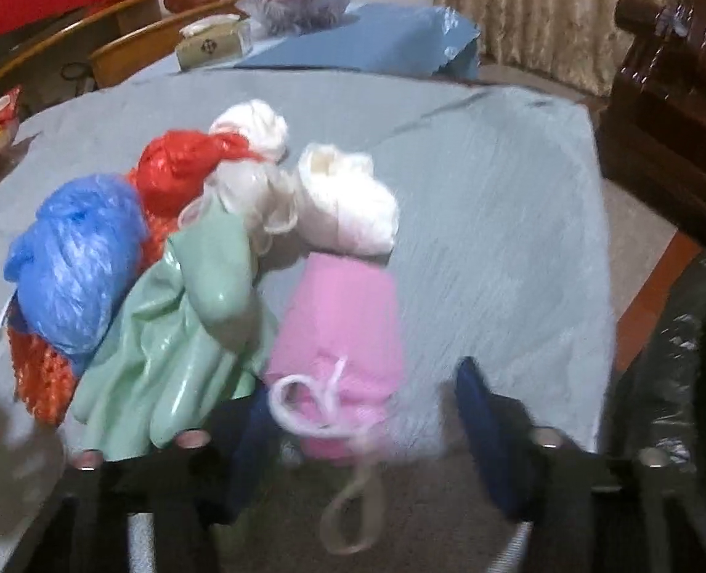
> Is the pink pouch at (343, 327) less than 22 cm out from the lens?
Yes.
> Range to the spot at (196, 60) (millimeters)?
Somewhere near 504 mm.
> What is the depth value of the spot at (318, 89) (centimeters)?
34.8 cm from the camera.
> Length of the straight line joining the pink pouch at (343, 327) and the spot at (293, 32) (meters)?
That's roughly 0.689 m.
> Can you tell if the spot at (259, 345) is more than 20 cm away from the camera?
No.
